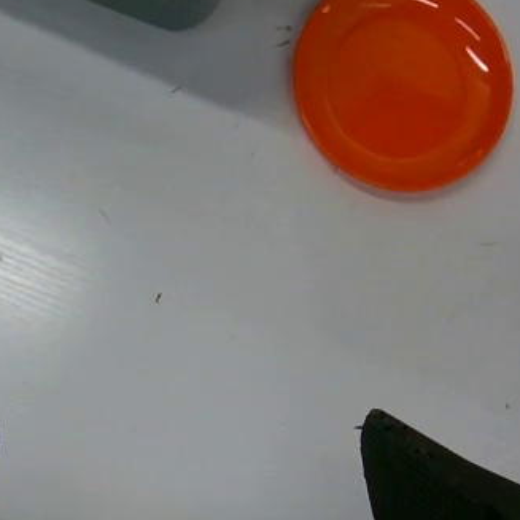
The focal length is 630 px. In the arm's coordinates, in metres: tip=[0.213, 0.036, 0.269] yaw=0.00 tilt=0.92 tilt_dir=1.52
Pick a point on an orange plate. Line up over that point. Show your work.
Orange plate: pixel (401, 61)
Going straight down, the gripper lands at: (166, 386)
Error right in the image ~ 0.160 m
Error up in the image ~ 0.224 m
Image right, in the arm's axes = (cos(yaw), sin(yaw)) = (cos(0.00), sin(0.00)) = (1.000, 0.000)
Image up, in the arm's axes = (-sin(yaw), cos(yaw)) = (0.000, 1.000)
Move = error right * image right + error up * image up = 0.160 * (1.000, 0.000) + 0.224 * (0.000, 1.000) = (0.160, 0.224) m
Goal = tip + move = (0.213, 0.036) + (0.160, 0.224) = (0.373, 0.260) m
Distance to move = sqrt(0.160**2 + 0.224**2) = 0.275 m
Lined up before moving (within 0.02 m)? 0.275 >= 0.02, so no
